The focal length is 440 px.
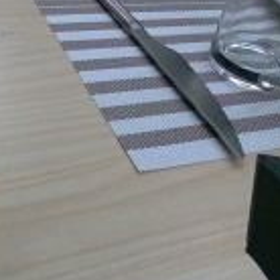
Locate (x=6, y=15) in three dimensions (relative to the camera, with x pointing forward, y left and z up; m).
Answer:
(0.286, 0.088, 0.083)

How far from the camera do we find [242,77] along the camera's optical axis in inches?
10.90

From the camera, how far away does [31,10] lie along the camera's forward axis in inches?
11.67

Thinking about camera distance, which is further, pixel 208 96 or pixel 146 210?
pixel 208 96

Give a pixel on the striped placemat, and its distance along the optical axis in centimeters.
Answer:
(142, 131), 22.5 centimeters

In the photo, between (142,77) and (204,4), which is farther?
(204,4)

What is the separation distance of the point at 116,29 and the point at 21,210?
16.9 centimetres

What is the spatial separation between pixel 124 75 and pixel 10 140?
88 mm

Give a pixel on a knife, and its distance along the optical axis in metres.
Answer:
[165,66], 0.268 metres

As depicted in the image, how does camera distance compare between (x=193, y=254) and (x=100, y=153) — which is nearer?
(x=193, y=254)

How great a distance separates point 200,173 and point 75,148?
0.059 m

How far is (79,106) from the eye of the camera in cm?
22.9

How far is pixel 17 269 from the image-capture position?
0.150 metres

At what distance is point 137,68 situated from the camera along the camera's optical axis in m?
0.269

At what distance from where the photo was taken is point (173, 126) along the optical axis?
0.234 m

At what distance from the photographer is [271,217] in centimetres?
9.6

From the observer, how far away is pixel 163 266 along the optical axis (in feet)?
0.548

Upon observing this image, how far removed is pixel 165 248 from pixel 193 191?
0.120 ft

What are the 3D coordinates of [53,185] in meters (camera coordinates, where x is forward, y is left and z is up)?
(0.185, 0.037, -0.020)
